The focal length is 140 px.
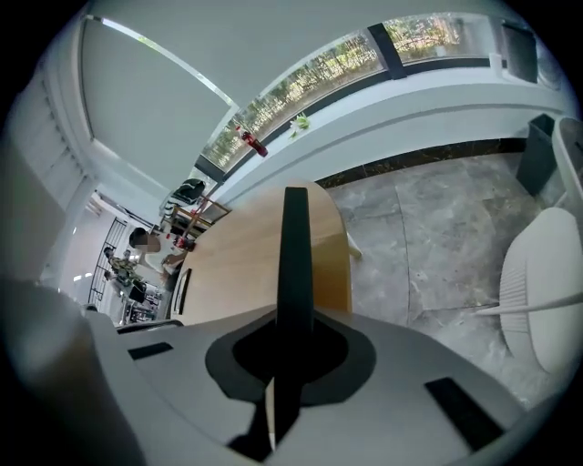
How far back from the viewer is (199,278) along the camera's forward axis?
42.5cm

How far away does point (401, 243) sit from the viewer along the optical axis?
19.20 inches

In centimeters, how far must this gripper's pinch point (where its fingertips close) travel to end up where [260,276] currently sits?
12.7

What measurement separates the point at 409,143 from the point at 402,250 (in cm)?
51.0

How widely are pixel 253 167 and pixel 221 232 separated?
623 millimetres

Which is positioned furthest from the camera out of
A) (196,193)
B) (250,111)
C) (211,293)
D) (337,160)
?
(196,193)

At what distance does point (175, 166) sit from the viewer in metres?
1.154

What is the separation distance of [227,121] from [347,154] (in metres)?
0.946

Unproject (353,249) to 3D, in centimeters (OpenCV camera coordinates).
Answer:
(24.3, 6.1, 54.1)

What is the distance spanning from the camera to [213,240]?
0.482m

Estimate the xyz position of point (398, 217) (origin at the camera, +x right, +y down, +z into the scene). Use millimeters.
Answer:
(466, -78, 533)

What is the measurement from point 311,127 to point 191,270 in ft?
2.947

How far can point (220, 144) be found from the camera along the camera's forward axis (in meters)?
1.069

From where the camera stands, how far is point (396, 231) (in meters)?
0.519

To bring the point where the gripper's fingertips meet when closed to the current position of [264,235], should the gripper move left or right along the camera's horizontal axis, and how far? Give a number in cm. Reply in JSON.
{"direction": "left", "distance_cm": 5.4}

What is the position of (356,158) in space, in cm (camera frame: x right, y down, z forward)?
(32.6, -40.5, 63.8)

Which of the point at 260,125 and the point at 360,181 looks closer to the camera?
the point at 360,181

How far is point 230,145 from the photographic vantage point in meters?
1.074

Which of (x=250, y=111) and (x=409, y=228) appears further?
(x=250, y=111)

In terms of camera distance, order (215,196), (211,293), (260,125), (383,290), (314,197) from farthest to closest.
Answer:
(215,196)
(260,125)
(383,290)
(211,293)
(314,197)

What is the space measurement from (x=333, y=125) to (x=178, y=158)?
1499 millimetres

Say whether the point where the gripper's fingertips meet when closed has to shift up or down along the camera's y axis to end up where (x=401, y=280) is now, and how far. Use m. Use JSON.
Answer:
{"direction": "down", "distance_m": 0.122}

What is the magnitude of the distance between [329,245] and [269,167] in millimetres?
807

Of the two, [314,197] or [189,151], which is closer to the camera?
[314,197]

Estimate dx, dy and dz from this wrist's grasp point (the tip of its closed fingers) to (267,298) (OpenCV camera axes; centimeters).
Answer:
(-3.4, 4.0, 8.4)

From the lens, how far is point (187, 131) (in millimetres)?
782

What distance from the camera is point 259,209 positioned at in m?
0.342
